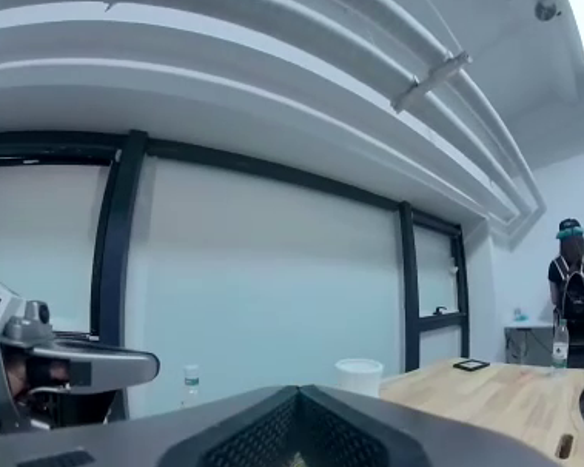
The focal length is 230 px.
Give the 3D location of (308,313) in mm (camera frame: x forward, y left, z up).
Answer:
(1160, -88, -418)

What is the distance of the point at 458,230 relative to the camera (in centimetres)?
196.3

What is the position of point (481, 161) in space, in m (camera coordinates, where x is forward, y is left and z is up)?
(1.363, -1.326, 0.564)

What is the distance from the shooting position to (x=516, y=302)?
199.0cm

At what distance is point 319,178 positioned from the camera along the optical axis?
1350mm

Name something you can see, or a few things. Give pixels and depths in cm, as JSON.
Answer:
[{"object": "vase", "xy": [359, 373], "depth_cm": 29.8}]

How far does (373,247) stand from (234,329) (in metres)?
1.013

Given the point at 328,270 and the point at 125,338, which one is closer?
the point at 125,338

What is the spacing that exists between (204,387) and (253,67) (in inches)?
55.28

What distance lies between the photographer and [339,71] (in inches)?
40.55

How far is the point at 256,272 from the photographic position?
43.36 inches

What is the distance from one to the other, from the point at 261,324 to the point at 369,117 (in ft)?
3.972

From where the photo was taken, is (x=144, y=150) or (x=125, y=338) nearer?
(x=125, y=338)

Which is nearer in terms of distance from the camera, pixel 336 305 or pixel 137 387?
pixel 137 387

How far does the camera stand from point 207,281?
0.989 metres

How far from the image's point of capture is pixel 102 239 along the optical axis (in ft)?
2.503

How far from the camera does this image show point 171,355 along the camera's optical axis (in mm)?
833

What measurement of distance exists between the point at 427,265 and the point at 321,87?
1.540 m
